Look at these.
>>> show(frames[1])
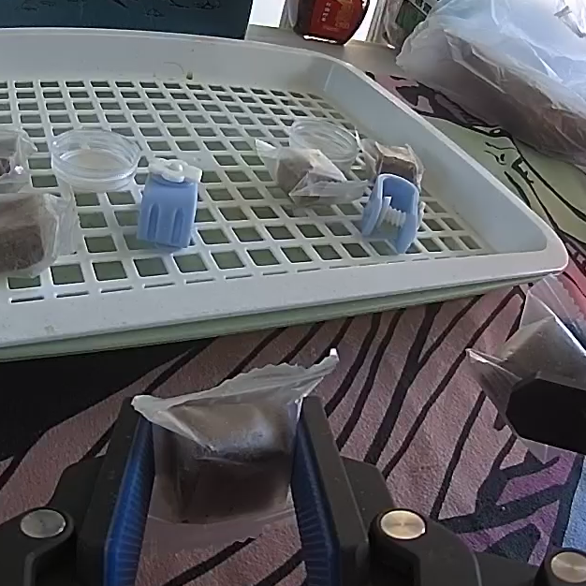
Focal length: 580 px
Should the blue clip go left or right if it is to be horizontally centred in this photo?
left

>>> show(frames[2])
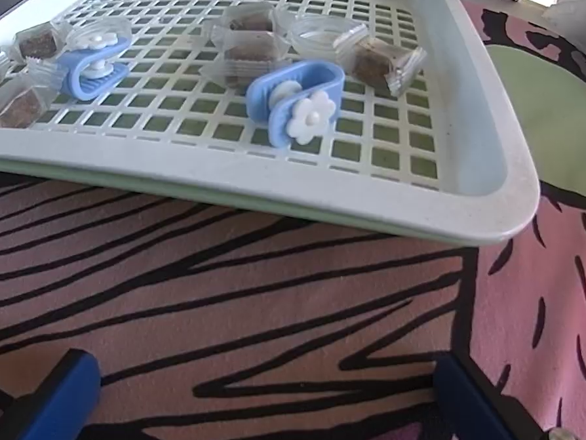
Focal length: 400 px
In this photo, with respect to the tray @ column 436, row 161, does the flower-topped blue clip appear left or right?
left

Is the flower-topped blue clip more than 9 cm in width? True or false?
false

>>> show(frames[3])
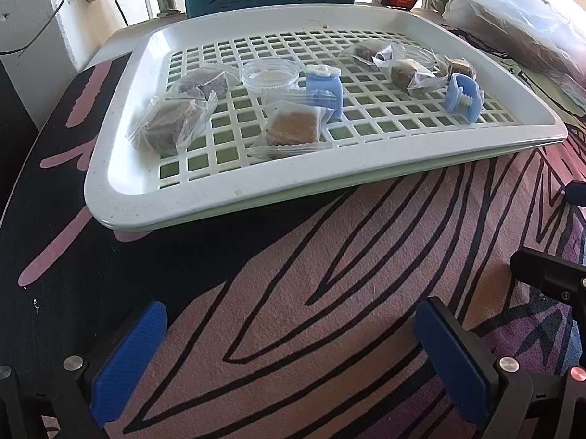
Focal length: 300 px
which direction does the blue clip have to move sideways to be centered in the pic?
left

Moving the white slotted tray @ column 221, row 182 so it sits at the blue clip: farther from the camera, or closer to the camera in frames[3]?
farther

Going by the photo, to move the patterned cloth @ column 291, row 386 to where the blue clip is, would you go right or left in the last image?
right

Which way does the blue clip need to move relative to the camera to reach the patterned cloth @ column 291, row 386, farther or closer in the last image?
closer

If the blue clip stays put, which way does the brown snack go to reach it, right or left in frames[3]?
right

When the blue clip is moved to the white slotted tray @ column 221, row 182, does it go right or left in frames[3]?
left

